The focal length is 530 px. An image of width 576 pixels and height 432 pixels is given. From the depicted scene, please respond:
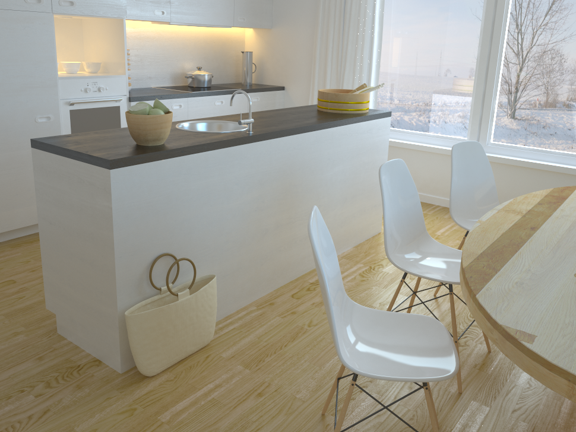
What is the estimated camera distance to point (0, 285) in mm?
3066

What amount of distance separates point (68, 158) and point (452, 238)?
290cm

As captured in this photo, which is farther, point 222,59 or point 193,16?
point 222,59

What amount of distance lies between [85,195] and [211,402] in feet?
3.26

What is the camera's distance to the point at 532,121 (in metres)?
4.31

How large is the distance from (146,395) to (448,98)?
368 cm

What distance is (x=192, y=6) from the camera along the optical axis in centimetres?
466

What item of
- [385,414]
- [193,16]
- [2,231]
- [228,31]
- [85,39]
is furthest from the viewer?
[228,31]

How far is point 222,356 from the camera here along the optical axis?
2.48 metres

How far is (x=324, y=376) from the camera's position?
2361 mm

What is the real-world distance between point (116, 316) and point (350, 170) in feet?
6.18

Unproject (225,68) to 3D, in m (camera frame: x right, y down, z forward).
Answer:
(-0.68, -1.62, 5.70)

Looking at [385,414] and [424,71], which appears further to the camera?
[424,71]

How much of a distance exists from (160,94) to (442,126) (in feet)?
8.36

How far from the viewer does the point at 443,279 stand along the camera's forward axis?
88.1 inches

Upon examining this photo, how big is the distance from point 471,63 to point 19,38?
3537 mm

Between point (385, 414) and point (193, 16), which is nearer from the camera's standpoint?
point (385, 414)

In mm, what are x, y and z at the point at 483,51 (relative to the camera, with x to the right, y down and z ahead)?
(1661, -1393, 4375)

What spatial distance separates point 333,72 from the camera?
16.9ft

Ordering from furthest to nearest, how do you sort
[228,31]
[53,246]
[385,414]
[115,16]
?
1. [228,31]
2. [115,16]
3. [53,246]
4. [385,414]

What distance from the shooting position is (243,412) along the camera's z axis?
83.7 inches

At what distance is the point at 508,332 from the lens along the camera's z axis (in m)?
1.35

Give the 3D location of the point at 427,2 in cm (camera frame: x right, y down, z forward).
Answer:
(125, -191, 459)
